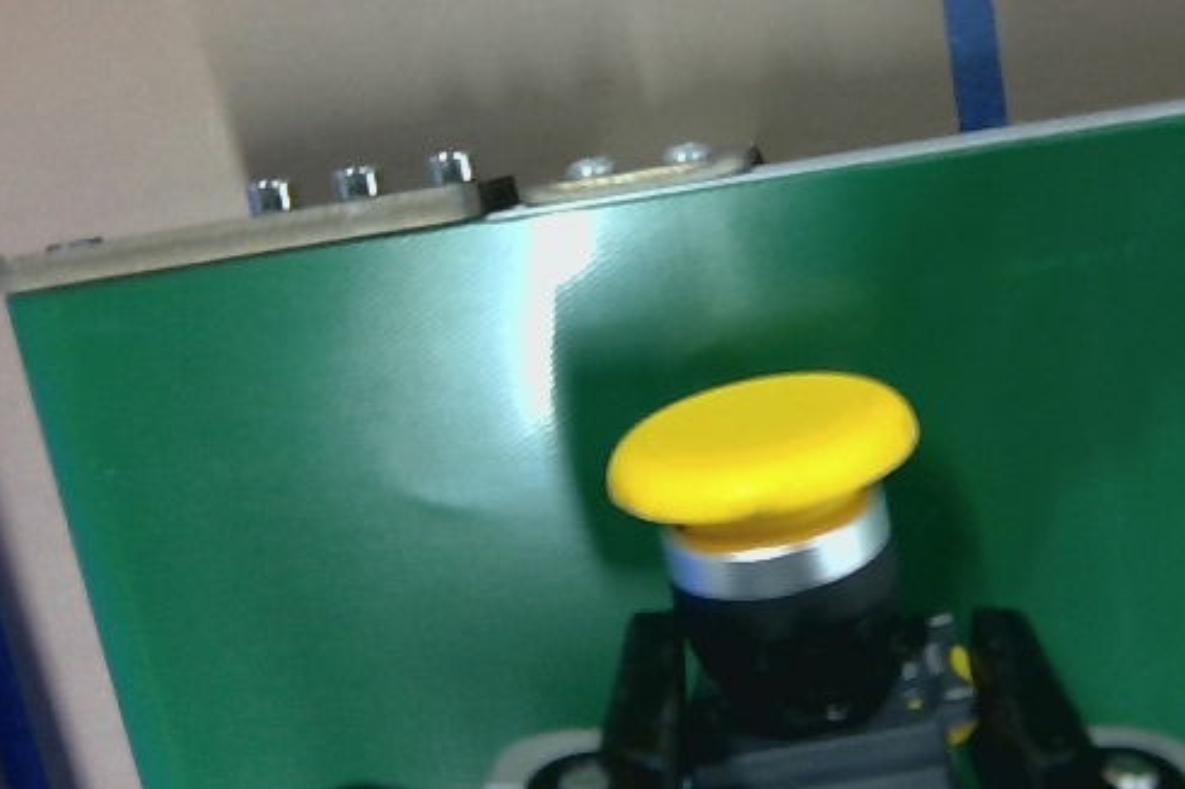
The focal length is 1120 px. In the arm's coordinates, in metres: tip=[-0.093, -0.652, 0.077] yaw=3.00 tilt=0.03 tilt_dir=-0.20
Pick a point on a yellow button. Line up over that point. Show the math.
Yellow button: at (775, 452)
Where the gripper would land: (843, 675)
Gap right in the image ≈ -0.008 m
Gap up in the image ≈ 0.038 m
Image right, in the arm's axes = (cos(yaw), sin(yaw)) = (cos(3.00), sin(3.00)) = (-0.990, 0.141)
Image up, in the arm's axes = (-sin(yaw), cos(yaw)) = (-0.141, -0.990)
Move = gap right × image right + gap up × image up = -0.008 × (-0.990, 0.141) + 0.038 × (-0.141, -0.990) = (0.003, -0.039) m
New position = tip + move = (-0.093, -0.652) + (0.003, -0.039) = (-0.090, -0.691) m
Length of the move = √(0.003² + (-0.039)²) = 0.039 m
Lined up already (within 0.02 m)? 0.039 ≥ 0.02, so no
